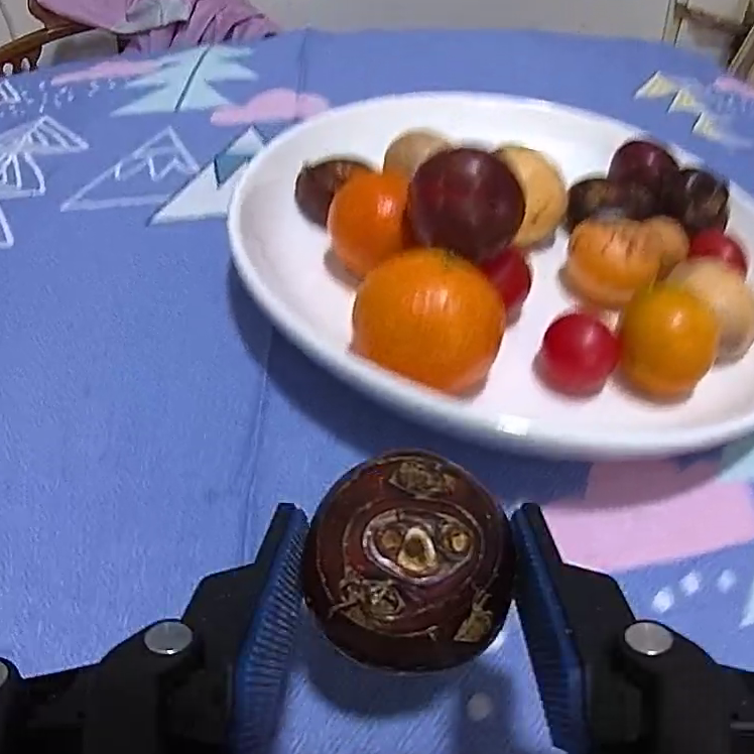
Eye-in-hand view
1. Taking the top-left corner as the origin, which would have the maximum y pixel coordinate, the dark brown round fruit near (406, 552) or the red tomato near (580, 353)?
the dark brown round fruit
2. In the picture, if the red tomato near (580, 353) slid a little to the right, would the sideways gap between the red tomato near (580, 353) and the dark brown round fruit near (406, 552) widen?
yes
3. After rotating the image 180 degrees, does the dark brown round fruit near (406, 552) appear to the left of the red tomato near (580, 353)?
no
